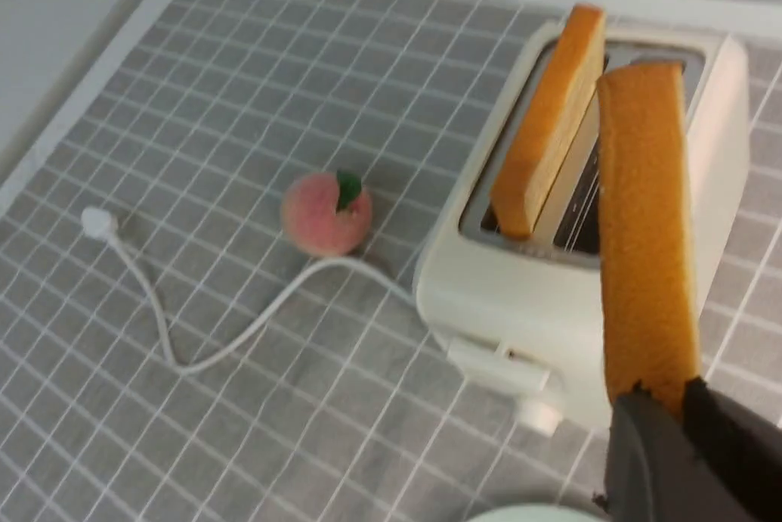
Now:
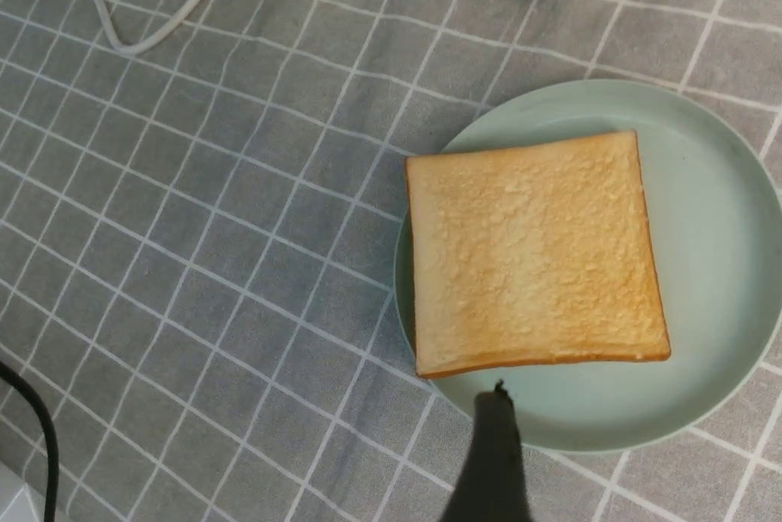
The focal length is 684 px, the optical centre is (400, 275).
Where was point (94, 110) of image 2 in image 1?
[143, 416]
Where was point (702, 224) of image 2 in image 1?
out of view
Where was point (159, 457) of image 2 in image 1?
out of view
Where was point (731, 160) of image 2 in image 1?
out of view
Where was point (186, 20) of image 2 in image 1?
[234, 351]
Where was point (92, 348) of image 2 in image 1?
out of view
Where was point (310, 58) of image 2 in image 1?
[335, 415]
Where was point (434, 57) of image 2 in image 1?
[439, 440]
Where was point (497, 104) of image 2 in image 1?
[488, 499]
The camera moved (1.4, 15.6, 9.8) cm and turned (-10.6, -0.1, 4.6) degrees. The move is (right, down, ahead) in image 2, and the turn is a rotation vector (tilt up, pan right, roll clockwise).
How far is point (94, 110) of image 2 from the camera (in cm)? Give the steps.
Same point in image 1: (143, 416)
Lens distortion: small
With the camera's turn undone = (143, 416) rotated by (10.6, 0.1, -4.6) degrees = (157, 307)
Shift in y = 307 - 110 = 197 px
Pixels from centre = 307 - 275 = 32 px
Depth = (focal length * move down - pixels from centre * move ahead) / shift = (684 * 15.6 - 32 * 9.8) / 197 = (10670.4 - 313.6) / 197 = 10356.8 / 197 = 52.6 cm
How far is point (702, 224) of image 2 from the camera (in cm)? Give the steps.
Same point in image 1: out of view, so can't triangulate
Estimated depth ~ 32.6 cm
